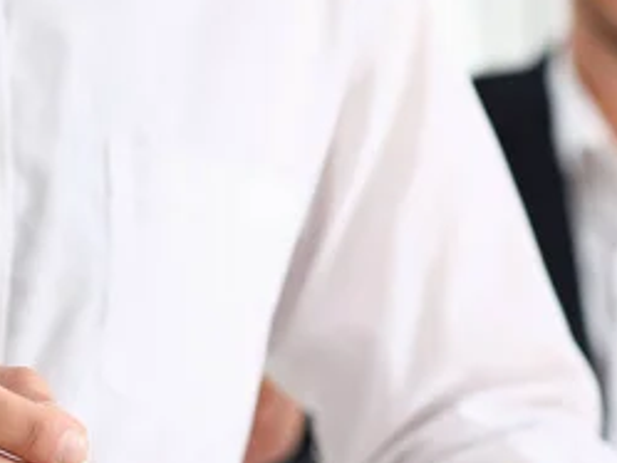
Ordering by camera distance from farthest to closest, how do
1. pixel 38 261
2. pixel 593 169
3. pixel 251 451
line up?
pixel 593 169 > pixel 251 451 > pixel 38 261

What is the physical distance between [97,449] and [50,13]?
222 millimetres

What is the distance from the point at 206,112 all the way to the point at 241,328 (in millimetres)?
115

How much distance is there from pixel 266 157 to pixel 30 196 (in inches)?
5.3

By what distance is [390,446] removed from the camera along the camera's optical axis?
122 centimetres

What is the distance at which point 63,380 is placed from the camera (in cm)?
111

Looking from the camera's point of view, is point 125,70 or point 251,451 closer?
point 125,70

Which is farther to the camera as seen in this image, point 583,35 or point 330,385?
point 583,35

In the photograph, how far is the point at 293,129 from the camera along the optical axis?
1.20 m

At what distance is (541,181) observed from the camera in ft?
7.18

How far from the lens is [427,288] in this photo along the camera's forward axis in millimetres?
1229

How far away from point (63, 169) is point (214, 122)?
0.09 metres

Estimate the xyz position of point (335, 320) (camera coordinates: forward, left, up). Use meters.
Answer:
(1.24, -0.02, -0.05)

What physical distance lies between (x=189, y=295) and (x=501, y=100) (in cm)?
119

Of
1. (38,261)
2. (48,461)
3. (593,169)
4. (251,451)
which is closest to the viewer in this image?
(48,461)

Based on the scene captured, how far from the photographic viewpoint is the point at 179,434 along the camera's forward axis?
115 cm

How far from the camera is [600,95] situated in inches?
92.1

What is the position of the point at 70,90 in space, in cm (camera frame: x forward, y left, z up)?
(114, 12, 7)

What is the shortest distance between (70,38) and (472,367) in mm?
280

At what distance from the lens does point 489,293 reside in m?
1.23

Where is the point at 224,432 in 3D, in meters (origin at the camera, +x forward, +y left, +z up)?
(1.18, 0.04, -0.11)

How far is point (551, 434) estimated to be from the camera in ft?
3.82
